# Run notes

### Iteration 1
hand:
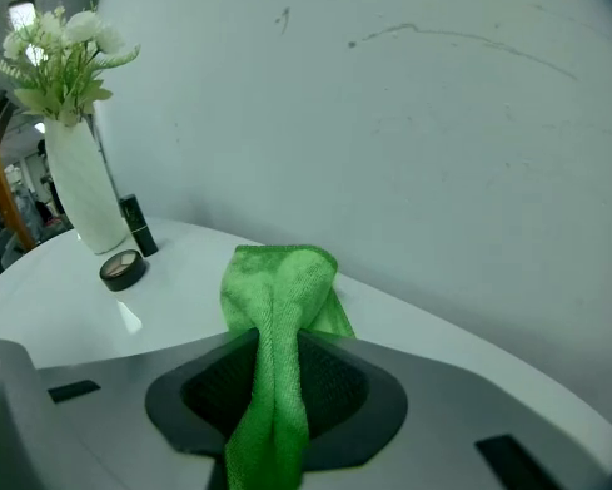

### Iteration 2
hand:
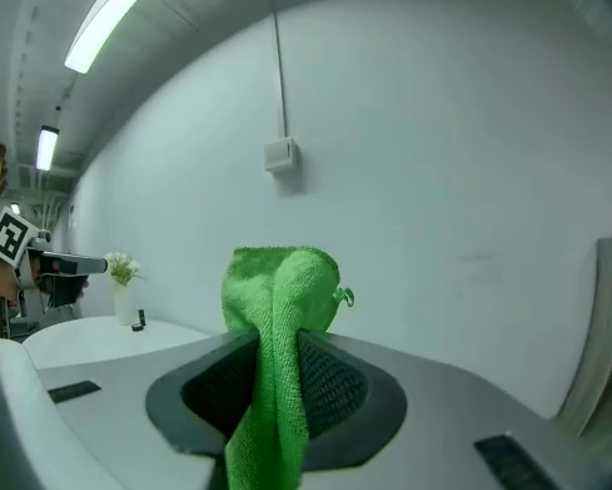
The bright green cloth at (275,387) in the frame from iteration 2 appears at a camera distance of nine centimetres.
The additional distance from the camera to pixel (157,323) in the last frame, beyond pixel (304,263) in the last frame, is fifty-two centimetres.
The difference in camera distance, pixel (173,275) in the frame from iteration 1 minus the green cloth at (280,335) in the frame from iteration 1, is five centimetres.
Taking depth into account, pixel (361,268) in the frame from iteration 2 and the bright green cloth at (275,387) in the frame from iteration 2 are forty centimetres apart.
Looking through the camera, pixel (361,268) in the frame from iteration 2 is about forty-seven centimetres away.
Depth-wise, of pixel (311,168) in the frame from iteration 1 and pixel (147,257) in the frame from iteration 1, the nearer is pixel (311,168) in the frame from iteration 1.
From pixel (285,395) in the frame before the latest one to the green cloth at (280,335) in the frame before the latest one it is four centimetres.
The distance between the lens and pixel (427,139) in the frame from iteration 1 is nine centimetres.
